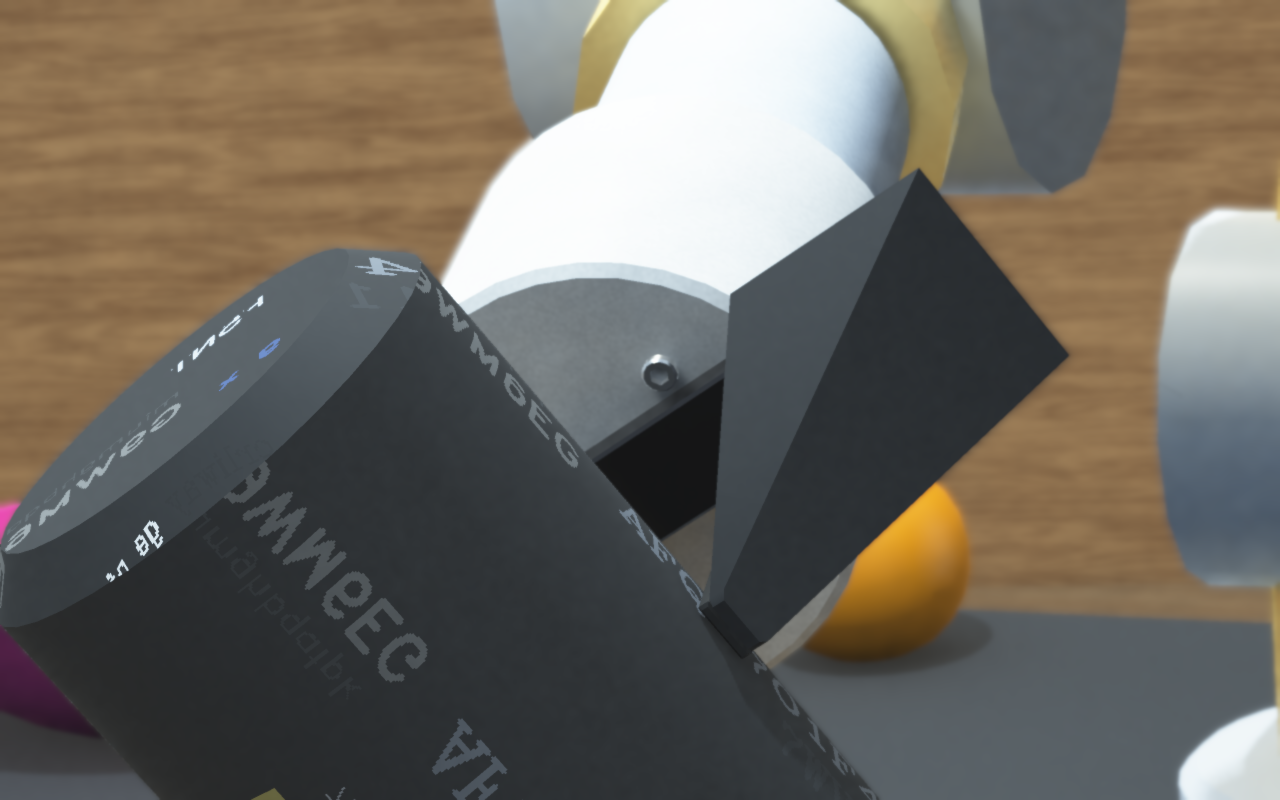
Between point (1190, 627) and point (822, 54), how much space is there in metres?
0.544

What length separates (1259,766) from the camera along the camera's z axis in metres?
0.938

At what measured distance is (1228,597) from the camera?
429.3cm

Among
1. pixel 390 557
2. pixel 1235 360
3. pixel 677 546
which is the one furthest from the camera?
pixel 1235 360

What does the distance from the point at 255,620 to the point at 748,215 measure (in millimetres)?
138

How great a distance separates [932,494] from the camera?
3.791 ft

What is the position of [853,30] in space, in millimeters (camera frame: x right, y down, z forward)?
(34, -60, 677)

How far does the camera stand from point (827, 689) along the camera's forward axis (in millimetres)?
1146

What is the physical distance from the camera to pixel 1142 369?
431.7 cm

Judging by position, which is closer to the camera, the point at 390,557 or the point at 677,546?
the point at 390,557

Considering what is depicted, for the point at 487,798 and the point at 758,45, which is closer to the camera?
the point at 487,798

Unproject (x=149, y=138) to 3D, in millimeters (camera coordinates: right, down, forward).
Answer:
(-526, -281, 4498)

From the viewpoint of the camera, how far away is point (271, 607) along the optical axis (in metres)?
0.468

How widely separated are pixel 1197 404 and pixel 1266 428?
1.6 cm

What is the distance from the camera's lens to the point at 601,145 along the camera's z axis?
1.972 feet

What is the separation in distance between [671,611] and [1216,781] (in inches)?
18.01

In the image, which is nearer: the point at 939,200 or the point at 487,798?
the point at 487,798

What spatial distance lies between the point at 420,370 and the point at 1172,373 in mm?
445

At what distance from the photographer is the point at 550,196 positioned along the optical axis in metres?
0.589

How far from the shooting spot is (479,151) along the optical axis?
4.420 meters

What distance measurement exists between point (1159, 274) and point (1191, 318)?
341.5cm

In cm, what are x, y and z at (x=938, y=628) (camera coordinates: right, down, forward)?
(8.2, 6.3, 115.7)

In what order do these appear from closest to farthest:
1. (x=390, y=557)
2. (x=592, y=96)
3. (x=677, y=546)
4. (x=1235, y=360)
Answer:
(x=390, y=557), (x=677, y=546), (x=592, y=96), (x=1235, y=360)
